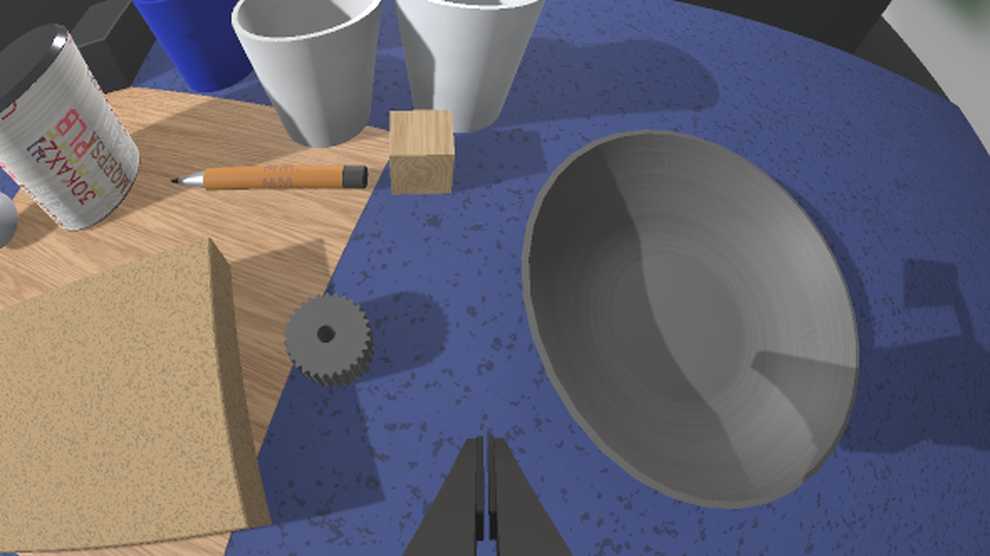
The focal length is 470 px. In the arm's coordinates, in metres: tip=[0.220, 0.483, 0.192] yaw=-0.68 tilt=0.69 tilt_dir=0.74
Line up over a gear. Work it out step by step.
Gear: pixel (336, 353)
Spot straight below the gripper: (457, 469)
Offset right in the image ≈ -0.051 m
Offset up in the image ≈ 0.045 m
Image right, in the arm's axes = (cos(yaw), sin(yaw)) = (cos(-0.68), sin(-0.68)) = (0.778, -0.629)
Image up, in the arm's axes = (-sin(yaw), cos(yaw)) = (0.629, 0.778)
Move = offset right × image right + offset up × image up = -0.051 × (0.778, -0.629) + 0.045 × (0.629, 0.778) = (-0.011, 0.067) m
Target = tip + move = (0.220, 0.483) + (-0.011, 0.067) = (0.209, 0.550) m
Distance to move = √((-0.011)² + 0.067²) = 0.068 m
Lined up already (within 0.02 m)? 0.068 ≥ 0.02, so no
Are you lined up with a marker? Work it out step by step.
Marker: pixel (279, 177)
Spot straight below the gripper: (457, 469)
Offset right in the image ≈ -0.096 m
Offset up in the image ≈ 0.142 m
Image right, in the arm's axes = (cos(yaw), sin(yaw)) = (cos(-0.68), sin(-0.68)) = (0.778, -0.629)
Image up, in the arm's axes = (-sin(yaw), cos(yaw)) = (0.629, 0.778)
Move = offset right × image right + offset up × image up = -0.096 × (0.778, -0.629) + 0.142 × (0.629, 0.778) = (0.015, 0.171) m
Target = tip + move = (0.220, 0.483) + (0.015, 0.171) = (0.235, 0.654) m
Distance to move = √(0.015² + 0.171²) = 0.172 m
Lined up (within 0.02 m)? 0.172 ≥ 0.02, so no
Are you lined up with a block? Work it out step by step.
Block: pixel (422, 152)
Spot straight below the gripper: (457, 469)
Offset right in the image ≈ -0.019 m
Offset up in the image ≈ 0.143 m
Image right, in the arm's axes = (cos(yaw), sin(yaw)) = (cos(-0.68), sin(-0.68)) = (0.778, -0.629)
Image up, in the arm's axes = (-sin(yaw), cos(yaw)) = (0.629, 0.778)
Move = offset right × image right + offset up × image up = -0.019 × (0.778, -0.629) + 0.143 × (0.629, 0.778) = (0.075, 0.123) m
Target = tip + move = (0.220, 0.483) + (0.075, 0.123) = (0.295, 0.606) m
Distance to move = √(0.075² + 0.123²) = 0.144 m
Lined up (within 0.02 m)? 0.144 ≥ 0.02, so no
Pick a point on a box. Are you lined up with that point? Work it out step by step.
Box: pixel (109, 412)
Spot straight below the gripper: (457, 469)
Offset right in the image ≈ -0.150 m
Offset up in the image ≈ 0.010 m
Image right, in the arm's axes = (cos(yaw), sin(yaw)) = (cos(-0.68), sin(-0.68)) = (0.778, -0.629)
Image up, in the arm's axes = (-sin(yaw), cos(yaw)) = (0.629, 0.778)
Move = offset right × image right + offset up × image up = -0.150 × (0.778, -0.629) + 0.010 × (0.629, 0.778) = (-0.110, 0.102) m
Target = tip + move = (0.220, 0.483) + (-0.110, 0.102) = (0.110, 0.585) m
Distance to move = √((-0.110)² + 0.102²) = 0.150 m
Lined up (within 0.02 m)? 0.150 ≥ 0.02, so no
